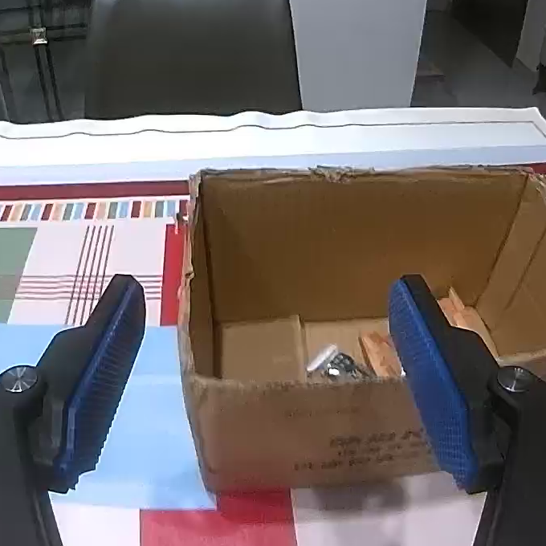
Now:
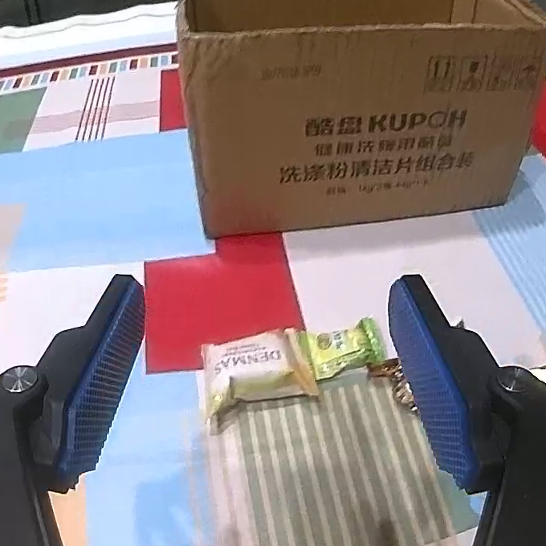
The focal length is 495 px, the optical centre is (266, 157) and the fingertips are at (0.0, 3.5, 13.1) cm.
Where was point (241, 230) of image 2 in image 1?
[245, 487]
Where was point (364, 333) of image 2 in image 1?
out of view
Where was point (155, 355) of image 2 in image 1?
out of view
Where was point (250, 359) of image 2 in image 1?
out of view
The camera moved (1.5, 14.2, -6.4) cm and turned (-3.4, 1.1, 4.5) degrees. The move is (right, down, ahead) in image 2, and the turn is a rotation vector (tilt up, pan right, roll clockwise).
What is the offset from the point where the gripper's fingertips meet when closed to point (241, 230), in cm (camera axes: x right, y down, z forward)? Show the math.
In image 1: (245, 487)
Lens distortion: too large to triangulate
Estimated depth ≈ 33.2 cm
Right of the camera = (x − centre x) × depth ÷ focal length = (241 − 266) × 33.2 ÷ 495 = -1.7 cm
Down from the camera = (y − centre y) × depth ÷ focal length = (230 − 157) × 33.2 ÷ 495 = 4.9 cm
From the fingertips = (right, down, depth) − fingertips = (-1.7, 4.9, 33.2) − (0.0, 3.5, 13.1) = (-1.7, 1.4, 20.1) cm
Would the fingertips close on that exact spot? no
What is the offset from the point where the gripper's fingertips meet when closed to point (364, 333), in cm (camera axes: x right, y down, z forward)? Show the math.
In image 1: out of view, so can't triangulate
Estimated depth ≈ 26.2 cm
Right of the camera ≈ 5.5 cm
Down from the camera ≈ 9.9 cm
From the fingertips = (right, down, depth) − fingertips = (5.5, 9.9, 26.2) − (0.0, 3.5, 13.1) = (5.5, 6.4, 13.1) cm
Would the fingertips close on that exact spot? no
